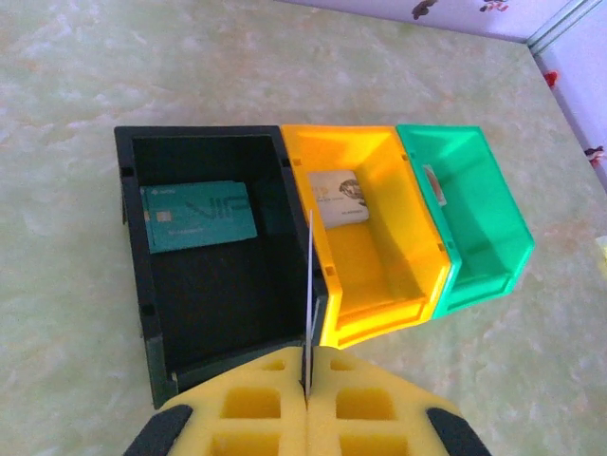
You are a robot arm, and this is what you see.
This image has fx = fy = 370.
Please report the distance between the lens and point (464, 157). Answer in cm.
41.7
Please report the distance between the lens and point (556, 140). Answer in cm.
62.3
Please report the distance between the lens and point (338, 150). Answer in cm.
34.6
